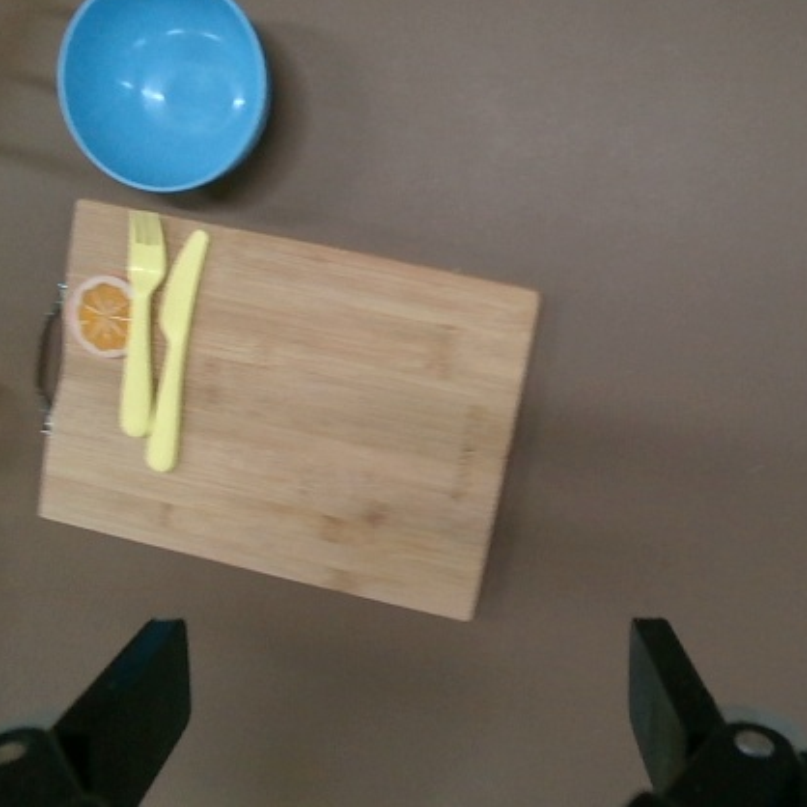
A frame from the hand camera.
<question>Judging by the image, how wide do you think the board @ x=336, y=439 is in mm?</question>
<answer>The width of the board @ x=336, y=439 is 330 mm.</answer>
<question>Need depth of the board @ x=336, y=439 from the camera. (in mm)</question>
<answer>From the viewpoint of this photo, the board @ x=336, y=439 is 526 mm away.</answer>
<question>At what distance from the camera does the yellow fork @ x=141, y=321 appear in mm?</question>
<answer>Along the camera's viewing axis, the yellow fork @ x=141, y=321 is 523 mm out.</answer>
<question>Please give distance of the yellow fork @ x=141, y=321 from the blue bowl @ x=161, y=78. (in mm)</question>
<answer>The Euclidean distance from the yellow fork @ x=141, y=321 to the blue bowl @ x=161, y=78 measures 167 mm.</answer>
